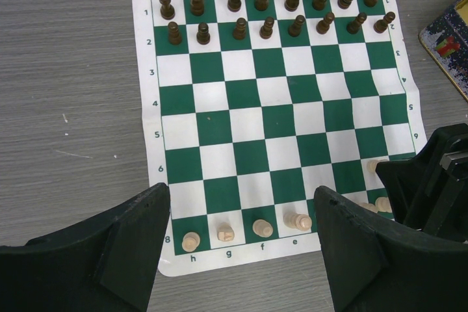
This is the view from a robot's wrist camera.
[INFO] approach-axis distance from fingertips to the board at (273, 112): 167 mm
[INFO] required lateral move for the board: right
